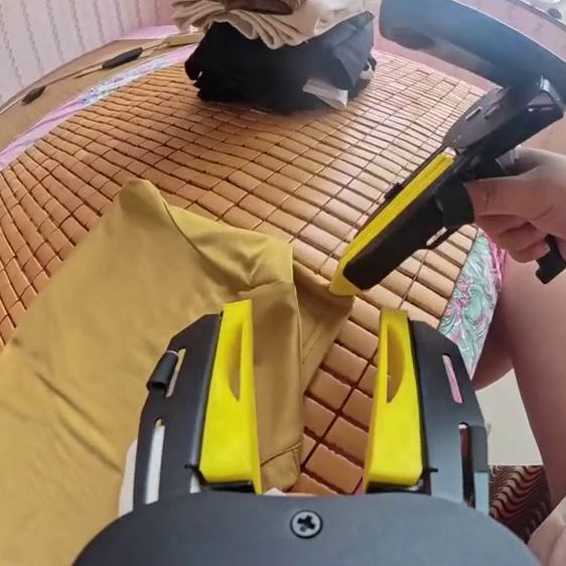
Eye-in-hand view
**Question:** Tell me which of pixel (96, 341) and pixel (532, 192) is more distant from the lens.
**Answer:** Pixel (96, 341)

**Question:** Judging by depth only, is pixel (440, 130) nearer to the viewer than pixel (317, 330)?
**Answer:** Nope

**Question:** between pixel (139, 234) and pixel (266, 83) which is further from camera
**Answer:** Pixel (266, 83)

